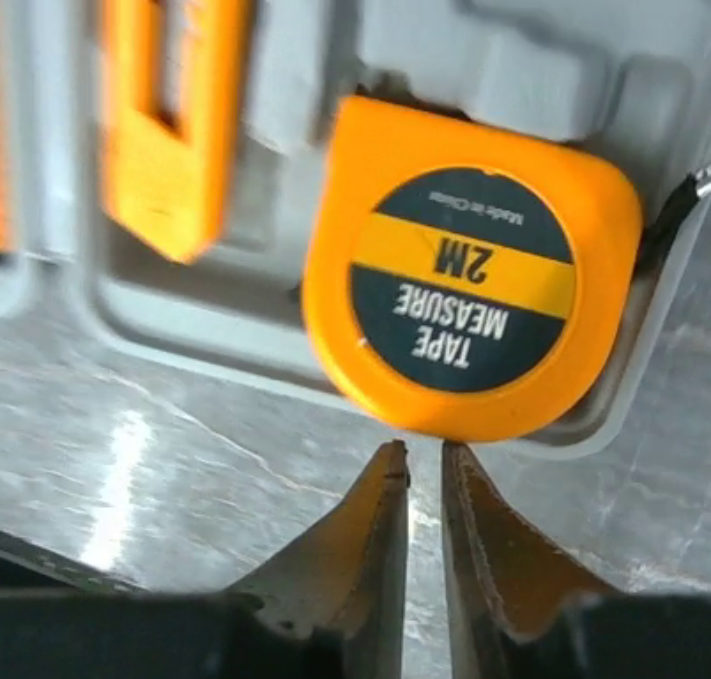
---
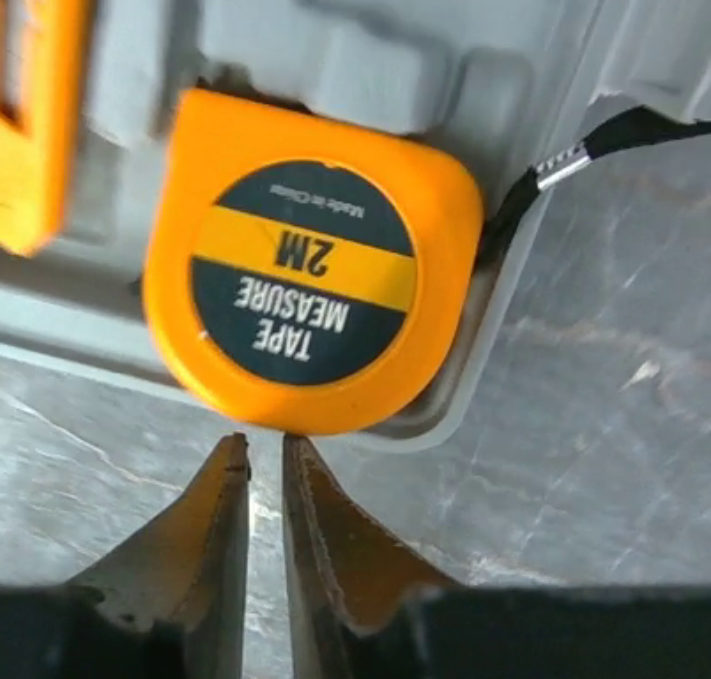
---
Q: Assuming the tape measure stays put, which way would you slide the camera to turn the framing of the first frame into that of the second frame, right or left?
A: right
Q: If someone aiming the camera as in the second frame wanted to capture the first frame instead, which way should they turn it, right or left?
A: left
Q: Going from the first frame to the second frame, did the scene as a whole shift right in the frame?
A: no
